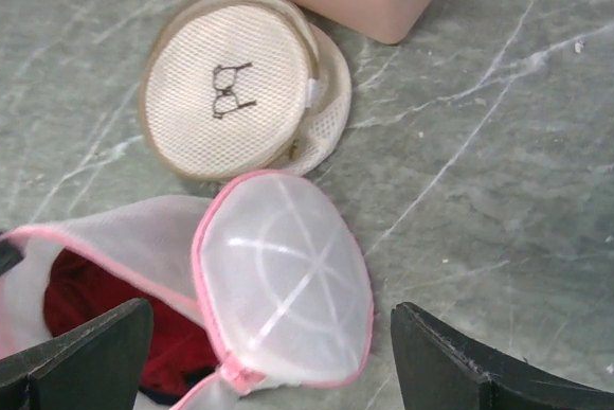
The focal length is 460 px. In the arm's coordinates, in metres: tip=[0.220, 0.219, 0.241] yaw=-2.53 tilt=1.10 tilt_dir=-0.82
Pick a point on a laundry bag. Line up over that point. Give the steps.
Laundry bag: at (241, 262)
Going straight down, the gripper lands at: (352, 332)
Gap right in the image ≈ -0.059 m
Gap up in the image ≈ 0.041 m
Image right, in the arm's axes = (cos(yaw), sin(yaw)) = (cos(-2.53), sin(-2.53)) = (-0.819, -0.574)
Image up, in the arm's axes = (-sin(yaw), cos(yaw)) = (0.574, -0.819)
Move = gap right × image right + gap up × image up = -0.059 × (-0.819, -0.574) + 0.041 × (0.574, -0.819) = (0.072, 0.000) m
Goal = tip + move = (0.220, 0.219) + (0.072, 0.000) = (0.292, 0.219) m
Length of the move = √(0.072² + 0.000²) = 0.072 m
Lined up to begin with (within 0.02 m)? 0.072 ≥ 0.02, so no
